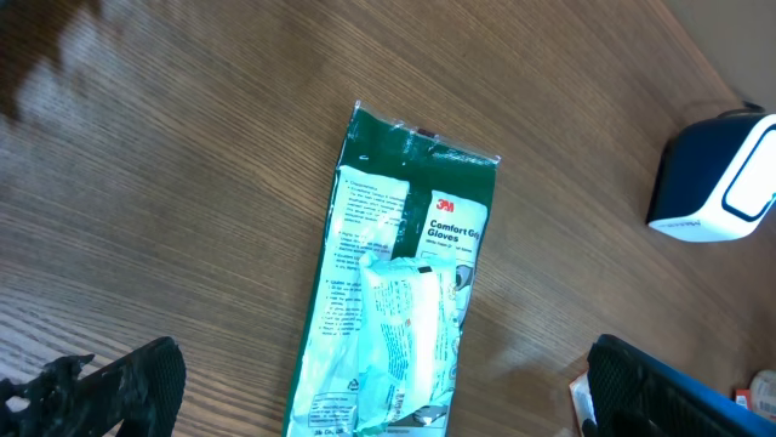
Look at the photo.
Distance from the jaw tips to the white-faced barcode scanner along the approach axis? Answer in m. Tell me briefly.
=> About 0.263 meters, forward only.
Looking at the image, how far left or right of the fingertips is the white-faced barcode scanner? Answer in m. Tell me briefly.
=> Estimate: 0.299 meters right.
